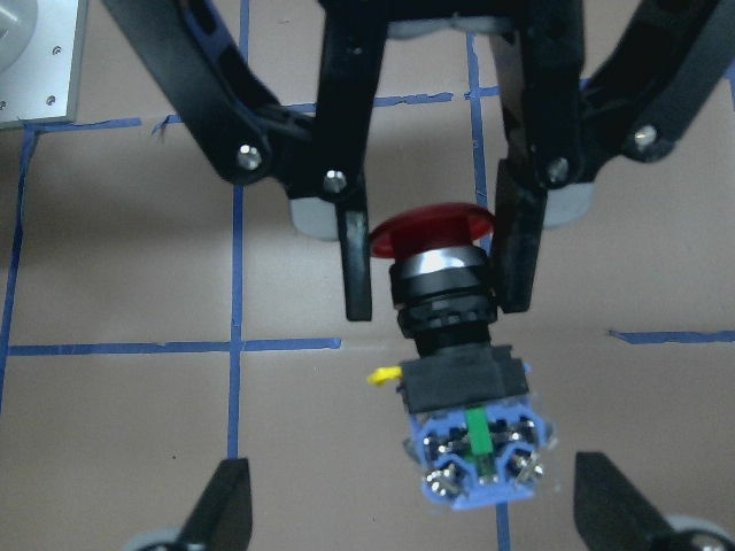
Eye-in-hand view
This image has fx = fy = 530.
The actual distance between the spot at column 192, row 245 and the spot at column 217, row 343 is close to 4.1 inches.
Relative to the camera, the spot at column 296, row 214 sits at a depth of 5.6 inches.
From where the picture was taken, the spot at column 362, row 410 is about 18.9 inches away.
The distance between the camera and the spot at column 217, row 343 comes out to 20.1 inches.
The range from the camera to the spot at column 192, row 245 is 21.0 inches.
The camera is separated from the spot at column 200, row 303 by 20.5 inches.
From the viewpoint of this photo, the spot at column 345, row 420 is 19.0 inches away.
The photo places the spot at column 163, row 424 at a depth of 19.8 inches.
